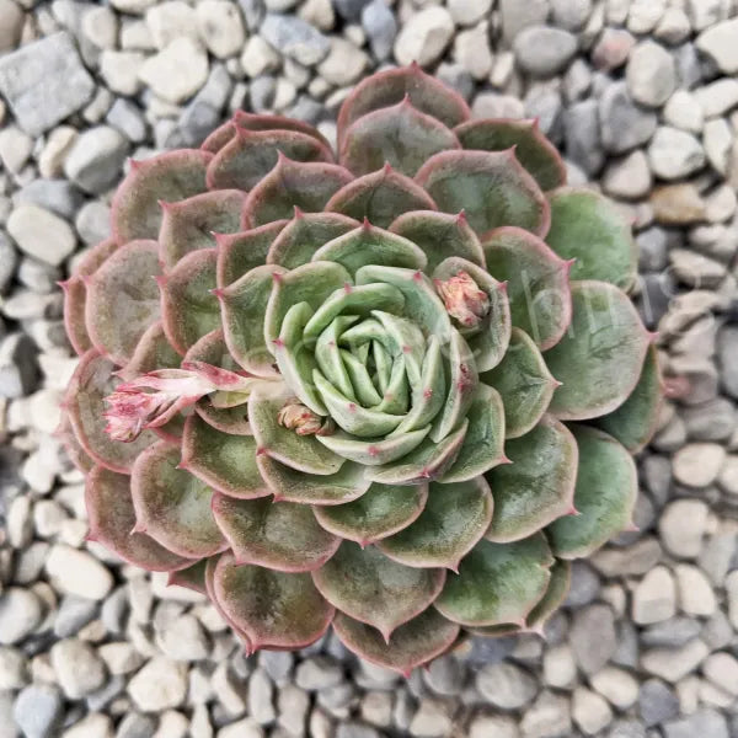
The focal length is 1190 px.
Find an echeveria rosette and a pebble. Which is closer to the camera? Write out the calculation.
Echeveria rosette: at (361, 376), depth ~ 24.7 cm
Pebble: at (176, 70), depth ~ 32.4 cm
Depths: 24.7 < 32.4
Answer: echeveria rosette
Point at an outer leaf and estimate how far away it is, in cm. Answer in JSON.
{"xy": [597, 353], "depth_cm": 25.9}
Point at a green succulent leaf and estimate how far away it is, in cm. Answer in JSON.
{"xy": [597, 496], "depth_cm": 26.4}
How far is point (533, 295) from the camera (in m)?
0.256
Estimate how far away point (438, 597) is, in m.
0.260
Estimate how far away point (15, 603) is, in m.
0.313
